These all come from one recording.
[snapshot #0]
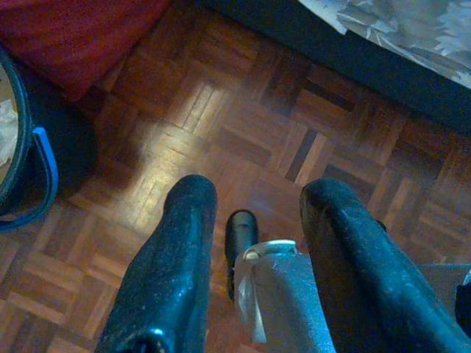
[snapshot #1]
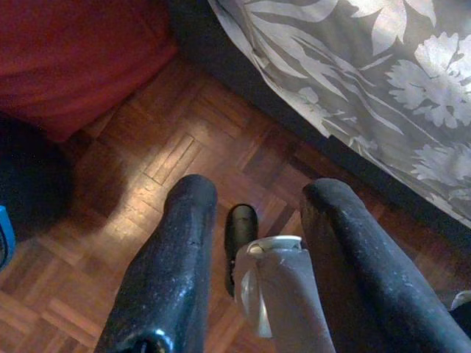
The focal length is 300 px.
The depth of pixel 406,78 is 27.9 cm.
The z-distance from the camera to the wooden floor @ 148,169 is 61.4 cm.
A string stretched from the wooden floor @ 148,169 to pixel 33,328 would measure 40.0 cm.
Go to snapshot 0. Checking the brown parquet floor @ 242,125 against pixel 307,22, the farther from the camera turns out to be the brown parquet floor @ 242,125.
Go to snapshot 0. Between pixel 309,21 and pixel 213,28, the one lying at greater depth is pixel 213,28.
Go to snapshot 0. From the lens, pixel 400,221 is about 65.2 cm away.
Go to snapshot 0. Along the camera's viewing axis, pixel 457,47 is 39.1 cm out.
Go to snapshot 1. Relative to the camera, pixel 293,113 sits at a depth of 50.5 cm.
